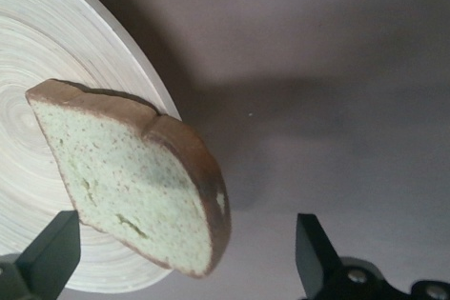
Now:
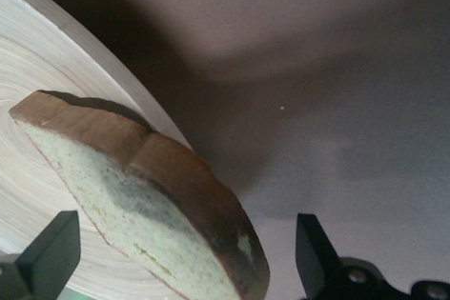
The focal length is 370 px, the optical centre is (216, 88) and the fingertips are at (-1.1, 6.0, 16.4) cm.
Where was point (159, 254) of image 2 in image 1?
[143, 216]
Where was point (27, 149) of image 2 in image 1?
[18, 131]
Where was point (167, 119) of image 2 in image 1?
[173, 107]
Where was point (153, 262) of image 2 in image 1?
[132, 229]
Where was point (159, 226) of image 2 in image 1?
[155, 186]
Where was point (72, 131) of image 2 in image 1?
[97, 108]
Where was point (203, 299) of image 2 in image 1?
[174, 255]
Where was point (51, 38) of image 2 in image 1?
[89, 35]
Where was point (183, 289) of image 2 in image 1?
[156, 250]
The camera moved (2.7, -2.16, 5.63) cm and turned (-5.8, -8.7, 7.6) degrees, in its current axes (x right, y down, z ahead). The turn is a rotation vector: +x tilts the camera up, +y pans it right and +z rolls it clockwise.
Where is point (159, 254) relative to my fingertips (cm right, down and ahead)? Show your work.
In image 1: (143, 216)
Lens distortion: small
With the camera's turn undone = (143, 216) rotated by (5.8, 8.7, -7.6) degrees = (216, 178)
Disparity in y = 178 − 254 = -76 px
Pixels from centre = 178 − 88 = 90 px
Depth = (focal length × move down − pixels from centre × move ahead) / disparity = (370 × (-2.16) − 90 × 5.63) / (-76) = (-799.2 − 506.7) / (-76) = -1305.9 / (-76) = 17.2 cm
Right of the camera = (x − centre x) × depth / focal length = (159 − 216) × 17.2 / 370 = -2.6 cm
Down from the camera = (y − centre y) × depth / focal length = (254 − 88) × 17.2 / 370 = 7.7 cm
From the fingertips = (right, down, depth) − fingertips = (-2.6, 7.7, 17.2) − (-1.1, 6.0, 16.4) = (-1.5, 1.7, 0.8) cm
Would closing now pinch that exact spot? no
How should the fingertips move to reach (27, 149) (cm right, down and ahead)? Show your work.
In image 1: (18, 131)
Lens distortion: small
With the camera's turn undone = (18, 131) rotated by (5.8, 8.7, -7.6) degrees = (91, 112)
Disparity in x = 91 − 27 = 64 px
Pixels from centre = 91 − 216 = -125 px
Depth = (focal length × move right − pixels from centre × move ahead) / disparity = (370 × 2.7 − (-125) × 5.63) / 64 = (999 − (-703.75)) / 64 = 1702.75 / 64 = 26.6 cm
Right of the camera = (x − centre x) × depth / focal length = (27 − 216) × 26.6 / 370 = -13.6 cm
Down from the camera = (y − centre y) × depth / focal length = (149 − 88) × 26.6 / 370 = 4.4 cm
From the fingertips = (right, down, depth) − fingertips = (-13.6, 4.4, 26.6) − (-1.1, 6.0, 16.4) = (-12.5, -1.6, 10.2) cm
Would closing now pinch that exact spot? no
